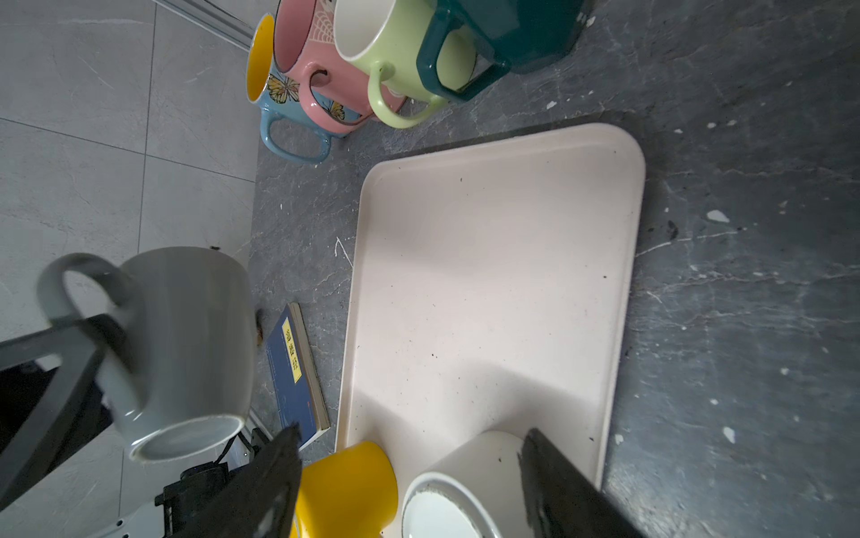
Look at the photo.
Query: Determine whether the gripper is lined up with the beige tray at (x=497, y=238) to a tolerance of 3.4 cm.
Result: No.
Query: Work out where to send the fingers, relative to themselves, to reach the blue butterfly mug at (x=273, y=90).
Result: 15.1 cm left, 10.3 cm up and 29.8 cm forward.
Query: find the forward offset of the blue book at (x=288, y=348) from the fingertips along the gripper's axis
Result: 30.5 cm.
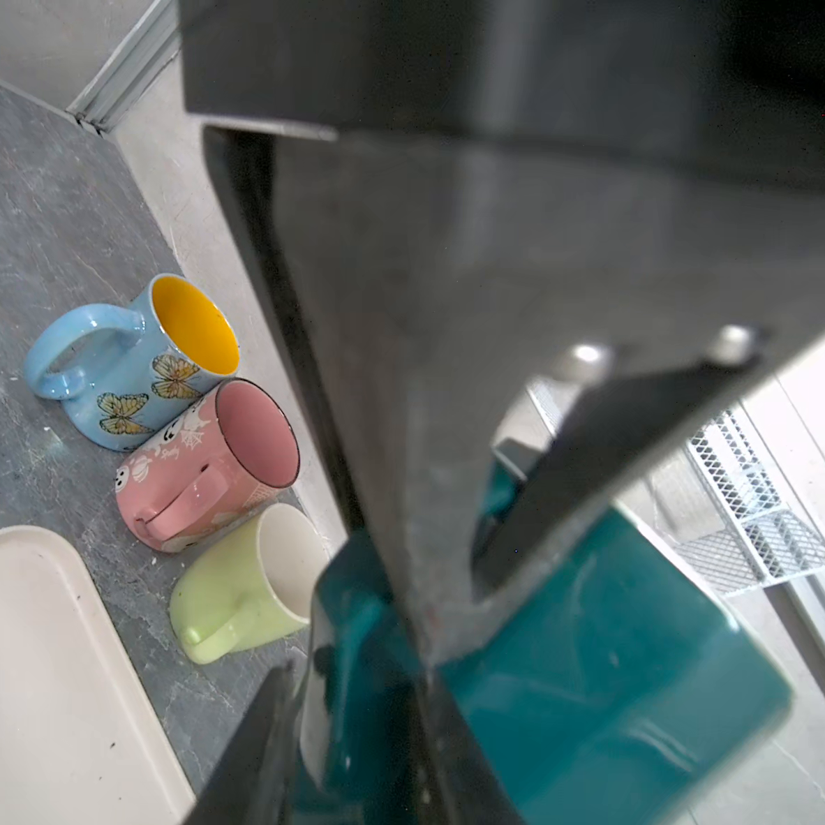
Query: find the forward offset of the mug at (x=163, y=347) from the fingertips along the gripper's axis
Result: 23.5 cm.
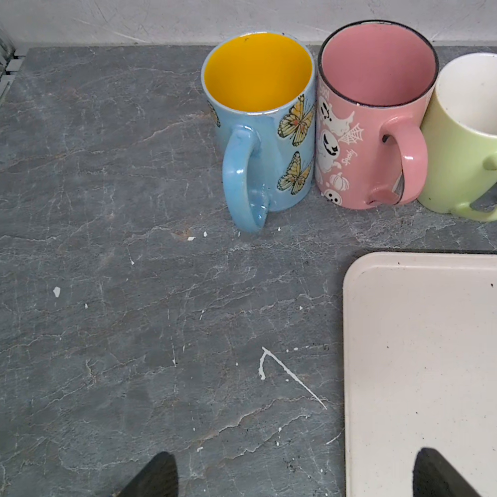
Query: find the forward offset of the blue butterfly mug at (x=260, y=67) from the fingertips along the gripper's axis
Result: 26.4 cm.
